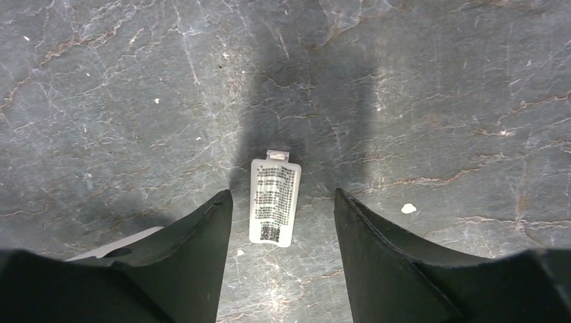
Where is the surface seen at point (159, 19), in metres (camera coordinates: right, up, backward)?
(-0.054, 0.061, -0.125)

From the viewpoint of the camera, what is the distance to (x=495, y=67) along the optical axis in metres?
0.120

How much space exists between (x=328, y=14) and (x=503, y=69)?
7.6 cm

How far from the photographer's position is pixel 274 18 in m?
0.120

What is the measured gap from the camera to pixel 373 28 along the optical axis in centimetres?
11.9

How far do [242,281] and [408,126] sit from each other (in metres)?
0.135

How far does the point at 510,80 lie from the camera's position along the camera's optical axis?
122 mm

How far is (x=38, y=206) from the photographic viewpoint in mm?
176

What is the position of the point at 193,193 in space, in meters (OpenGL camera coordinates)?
(-0.050, -0.018, -0.161)

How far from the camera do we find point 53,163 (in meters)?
0.162

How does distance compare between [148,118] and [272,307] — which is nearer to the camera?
[148,118]

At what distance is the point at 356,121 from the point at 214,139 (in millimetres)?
69

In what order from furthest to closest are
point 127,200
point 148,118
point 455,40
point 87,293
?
point 127,200 → point 148,118 → point 455,40 → point 87,293

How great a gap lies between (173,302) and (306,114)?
0.093 m

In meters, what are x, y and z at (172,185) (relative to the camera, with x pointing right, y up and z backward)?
(-0.062, -0.013, -0.160)

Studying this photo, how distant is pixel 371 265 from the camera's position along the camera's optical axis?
0.086 meters

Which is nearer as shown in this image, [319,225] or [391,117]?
[391,117]

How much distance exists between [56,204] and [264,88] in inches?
5.73

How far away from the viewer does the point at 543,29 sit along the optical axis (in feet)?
0.371

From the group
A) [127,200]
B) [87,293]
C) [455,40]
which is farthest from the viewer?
[127,200]

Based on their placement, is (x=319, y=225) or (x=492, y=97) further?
(x=319, y=225)

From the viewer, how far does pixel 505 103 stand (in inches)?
4.95

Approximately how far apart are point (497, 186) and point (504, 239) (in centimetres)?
3.4
